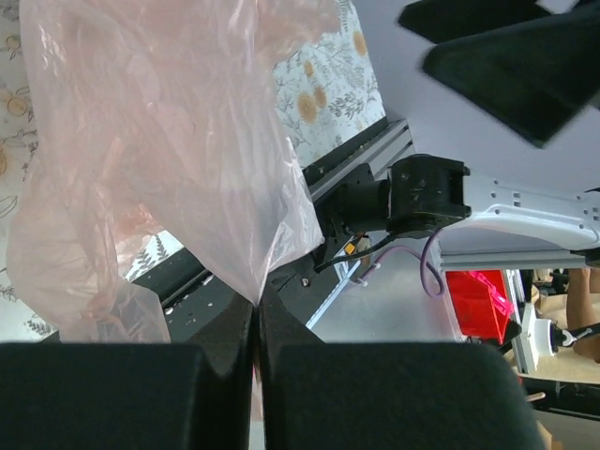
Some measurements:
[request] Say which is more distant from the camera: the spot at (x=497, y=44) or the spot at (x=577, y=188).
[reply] the spot at (x=577, y=188)
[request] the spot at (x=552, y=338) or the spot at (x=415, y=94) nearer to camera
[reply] the spot at (x=415, y=94)
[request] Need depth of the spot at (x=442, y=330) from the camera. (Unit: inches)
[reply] 32 inches
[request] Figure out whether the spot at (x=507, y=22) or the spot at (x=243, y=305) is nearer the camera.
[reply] the spot at (x=243, y=305)
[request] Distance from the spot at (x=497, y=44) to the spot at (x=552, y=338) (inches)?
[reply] 52 inches
